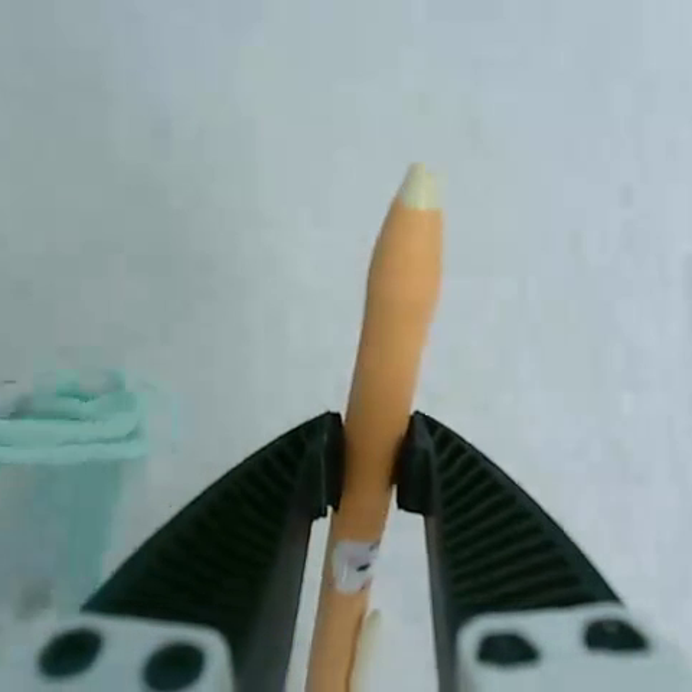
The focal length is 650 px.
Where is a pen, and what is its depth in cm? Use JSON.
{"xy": [387, 348], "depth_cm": 12.2}
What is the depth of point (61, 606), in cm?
28.6
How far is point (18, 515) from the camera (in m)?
0.285
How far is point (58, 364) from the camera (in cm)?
27.0
